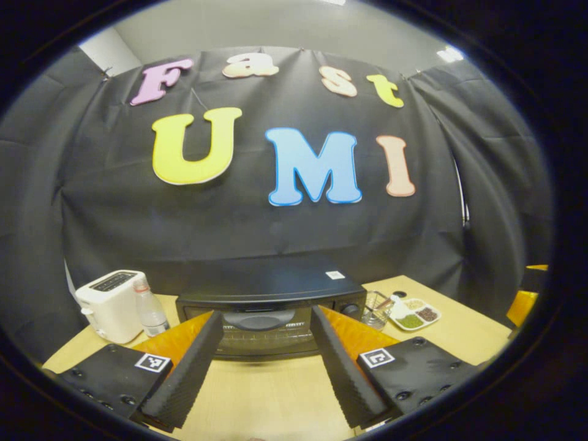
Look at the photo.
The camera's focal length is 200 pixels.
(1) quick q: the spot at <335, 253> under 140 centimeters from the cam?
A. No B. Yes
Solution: B
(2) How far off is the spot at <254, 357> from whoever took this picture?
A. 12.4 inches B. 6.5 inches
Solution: A
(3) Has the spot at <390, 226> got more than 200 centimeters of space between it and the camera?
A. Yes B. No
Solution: B
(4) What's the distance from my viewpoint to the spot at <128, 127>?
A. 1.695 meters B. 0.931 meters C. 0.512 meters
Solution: C
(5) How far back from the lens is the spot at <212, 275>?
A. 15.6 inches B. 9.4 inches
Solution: A
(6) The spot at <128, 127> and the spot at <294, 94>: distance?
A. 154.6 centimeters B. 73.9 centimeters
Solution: B
